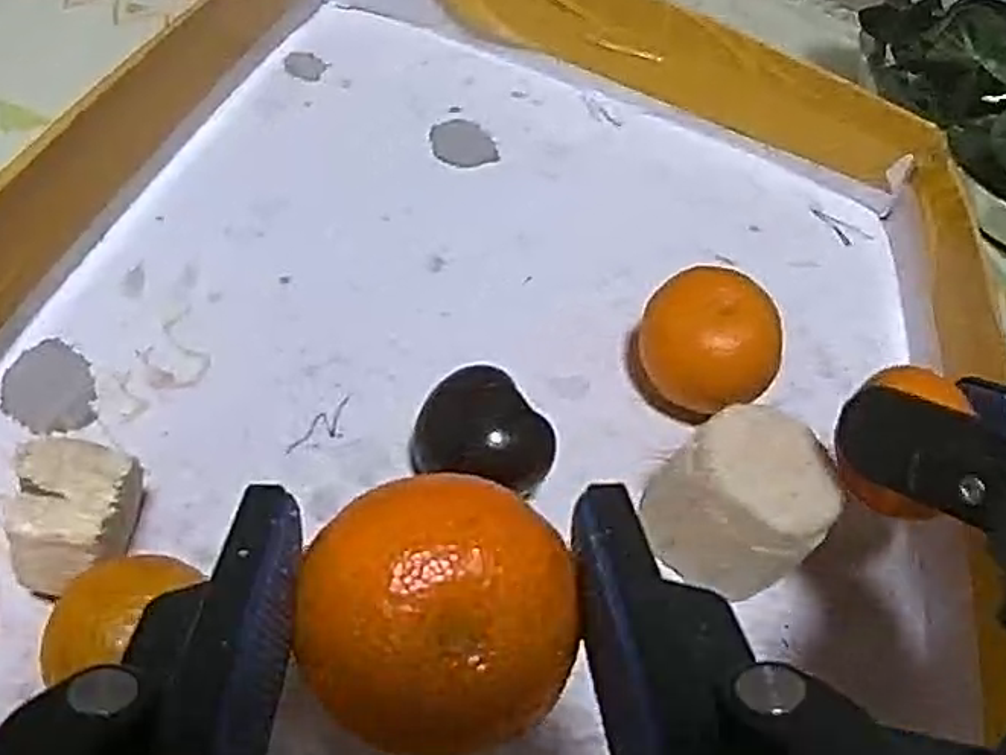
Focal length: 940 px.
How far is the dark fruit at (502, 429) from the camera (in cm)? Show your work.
Real span: about 2.8 cm
Endpoints: (421, 412), (555, 440)
Span in the image = sqrt((555 - 421)^2 + (440 - 412)^2) = 137 px
Depth = focal length * real span / span in the image = 940 * 2.8 / 137 = 19.2 cm
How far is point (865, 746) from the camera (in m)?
0.065
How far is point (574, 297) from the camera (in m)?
0.250
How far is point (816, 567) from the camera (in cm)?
20.2
